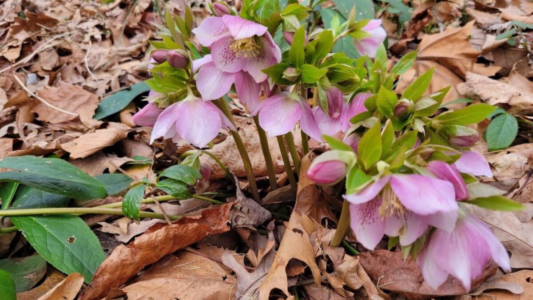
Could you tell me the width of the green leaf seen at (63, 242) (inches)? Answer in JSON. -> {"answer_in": 1.5}
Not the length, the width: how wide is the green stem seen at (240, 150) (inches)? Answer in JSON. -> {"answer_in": 0.2}
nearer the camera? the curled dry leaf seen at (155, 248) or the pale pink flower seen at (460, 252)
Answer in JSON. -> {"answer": "pale pink flower"}
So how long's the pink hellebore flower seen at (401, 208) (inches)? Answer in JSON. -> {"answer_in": 2.1}
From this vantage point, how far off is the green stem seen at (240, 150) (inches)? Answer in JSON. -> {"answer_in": 15.3}
